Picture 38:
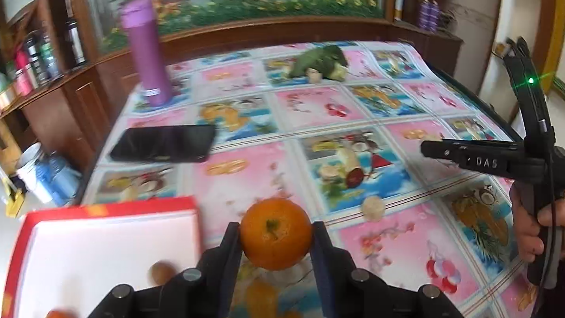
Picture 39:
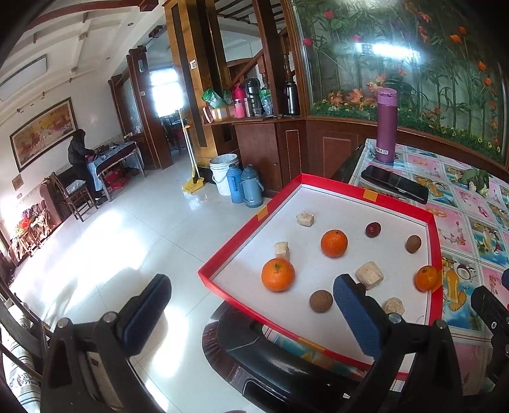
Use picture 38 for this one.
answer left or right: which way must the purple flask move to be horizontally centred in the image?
Right.
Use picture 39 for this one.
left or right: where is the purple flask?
Right.
